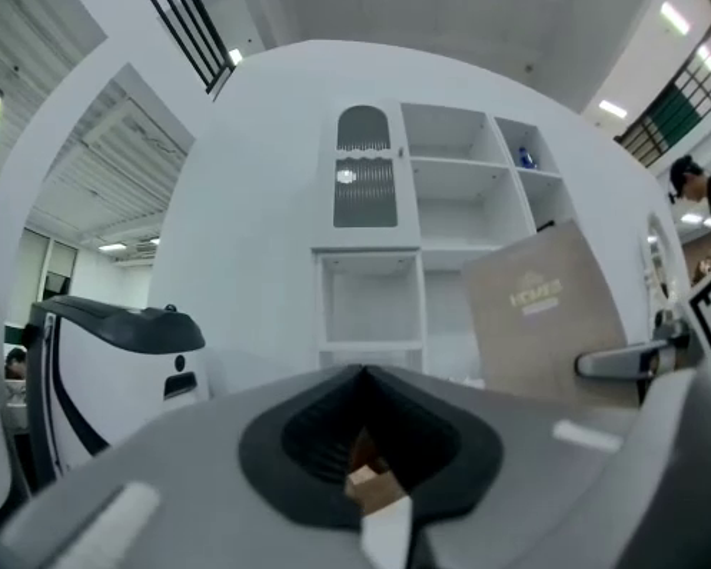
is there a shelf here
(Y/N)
Y.

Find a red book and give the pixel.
No red book in view.

